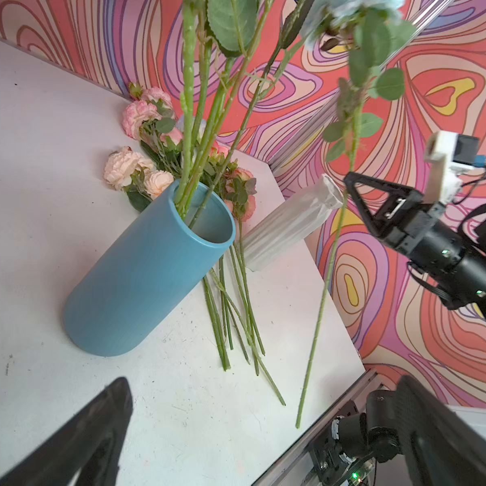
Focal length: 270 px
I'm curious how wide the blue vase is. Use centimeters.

7.8 centimetres

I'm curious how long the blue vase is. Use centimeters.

21.7 centimetres

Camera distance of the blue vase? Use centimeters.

22.2 centimetres

